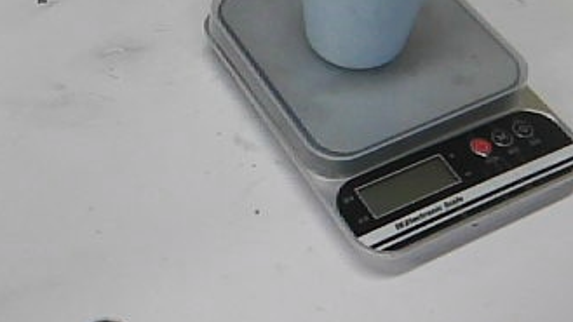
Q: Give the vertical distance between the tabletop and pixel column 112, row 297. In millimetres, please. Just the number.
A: 0
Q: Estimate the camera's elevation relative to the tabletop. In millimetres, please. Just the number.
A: 367
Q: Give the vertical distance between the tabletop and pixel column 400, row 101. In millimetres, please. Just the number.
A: 37
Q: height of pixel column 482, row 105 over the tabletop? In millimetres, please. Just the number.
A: 34
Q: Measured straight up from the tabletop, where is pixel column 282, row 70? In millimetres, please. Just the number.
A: 38
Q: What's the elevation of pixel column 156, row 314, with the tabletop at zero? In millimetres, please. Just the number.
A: 0
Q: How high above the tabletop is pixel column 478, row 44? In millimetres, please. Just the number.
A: 37
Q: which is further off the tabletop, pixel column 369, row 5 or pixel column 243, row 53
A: pixel column 369, row 5
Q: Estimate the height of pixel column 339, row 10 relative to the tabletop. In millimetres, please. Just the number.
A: 84
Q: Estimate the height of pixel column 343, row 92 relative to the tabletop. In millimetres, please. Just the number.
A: 38
